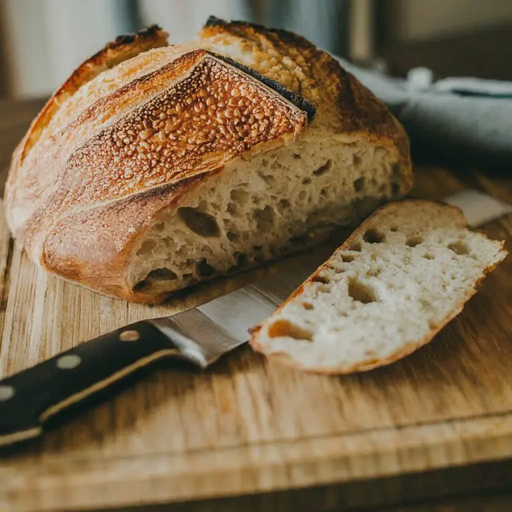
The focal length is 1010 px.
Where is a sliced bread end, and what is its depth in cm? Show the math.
Pixel: (381, 291)
Edges: (271, 359), (481, 233)
Span in the image = √((481 - 271)² + (359 - 233)²) = 245 px
True span ≈ 11.8 cm
Depth = focal length × true span / span in the image = 1010 × 11.8 / 245 = 48.6 cm
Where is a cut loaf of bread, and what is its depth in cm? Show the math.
Pixel: (198, 161)
Edges: (5, 201), (391, 118)
Span in the image = √((391 - 5)² + (201 - 118)²) = 395 px
True span ≈ 20.4 cm
Depth = focal length × true span / span in the image = 1010 × 20.4 / 395 = 52.2 cm
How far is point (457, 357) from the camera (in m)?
0.473
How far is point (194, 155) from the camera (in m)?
0.500
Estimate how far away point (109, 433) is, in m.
0.437
